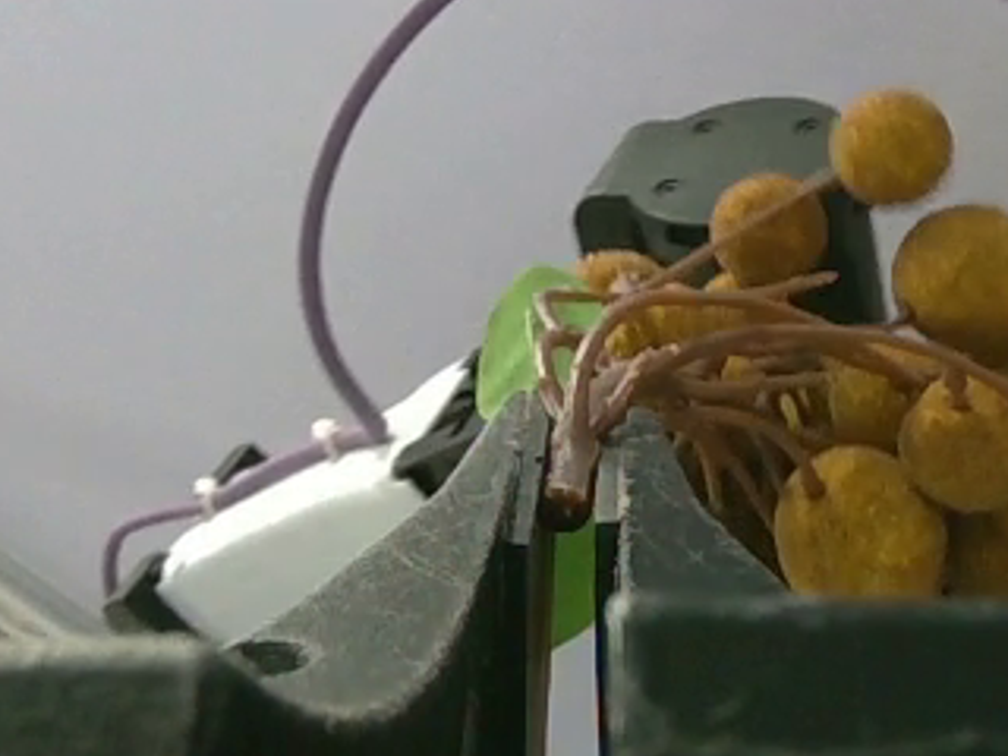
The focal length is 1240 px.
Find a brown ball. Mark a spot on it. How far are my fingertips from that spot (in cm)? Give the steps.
Where the fingertips would meet: pixel (612, 411), depth ≈ 14.9 cm
Brown ball: pixel (763, 250), depth ≈ 26.3 cm
Ahead = object depth - fingertip depth = 26.3 - 14.9 = 11.4 cm
Right of the fingertips ≈ 3.0 cm
Down from the fingertips ≈ -2.1 cm
Total distance = √(ahead² + right² + down²) = √(11.4² + 3.0² + (-2.1)²) = 12.0 cm
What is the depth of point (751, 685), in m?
0.033
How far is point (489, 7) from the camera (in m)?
0.816
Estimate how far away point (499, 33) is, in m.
0.821
